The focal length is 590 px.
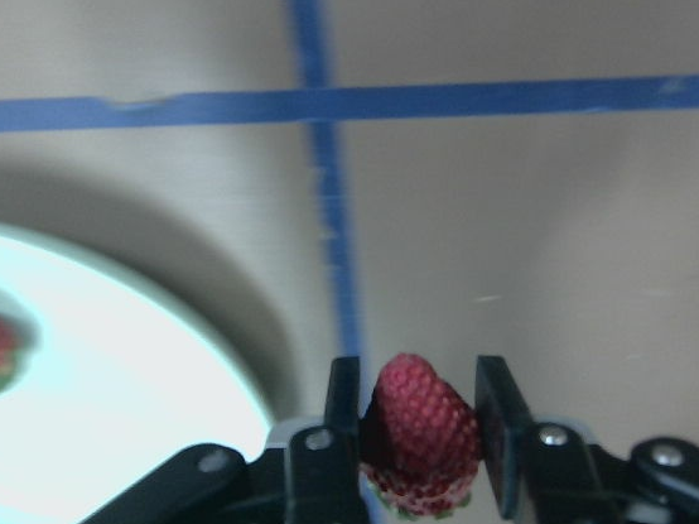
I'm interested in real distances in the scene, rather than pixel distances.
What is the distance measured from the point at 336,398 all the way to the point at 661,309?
0.447 feet

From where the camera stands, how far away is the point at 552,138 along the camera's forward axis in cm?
17.2

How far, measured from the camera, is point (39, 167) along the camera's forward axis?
0.19m

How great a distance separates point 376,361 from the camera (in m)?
0.23

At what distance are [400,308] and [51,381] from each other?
0.14 m

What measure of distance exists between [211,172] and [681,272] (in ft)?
0.52

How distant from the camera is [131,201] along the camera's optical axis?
0.19m

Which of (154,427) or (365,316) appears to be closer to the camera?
(365,316)

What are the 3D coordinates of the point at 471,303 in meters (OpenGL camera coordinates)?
(0.043, -0.015, -0.209)

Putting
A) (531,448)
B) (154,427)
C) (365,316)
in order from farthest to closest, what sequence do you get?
(154,427) → (365,316) → (531,448)

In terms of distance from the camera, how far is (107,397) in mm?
240

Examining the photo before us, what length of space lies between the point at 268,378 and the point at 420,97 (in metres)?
0.13

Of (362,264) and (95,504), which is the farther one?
(95,504)

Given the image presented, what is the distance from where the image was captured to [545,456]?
0.10m

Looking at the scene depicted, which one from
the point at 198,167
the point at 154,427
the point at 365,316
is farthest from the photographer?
the point at 154,427

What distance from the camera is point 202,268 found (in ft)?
0.68

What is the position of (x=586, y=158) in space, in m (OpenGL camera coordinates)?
(0.072, 0.031, -0.175)

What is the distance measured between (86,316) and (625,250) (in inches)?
7.36

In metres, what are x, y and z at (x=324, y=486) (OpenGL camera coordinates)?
(-0.004, -0.035, -0.092)

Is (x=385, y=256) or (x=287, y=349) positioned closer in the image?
(x=385, y=256)

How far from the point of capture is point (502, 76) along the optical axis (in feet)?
0.53

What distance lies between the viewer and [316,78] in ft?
0.55

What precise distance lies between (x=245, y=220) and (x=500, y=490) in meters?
0.12
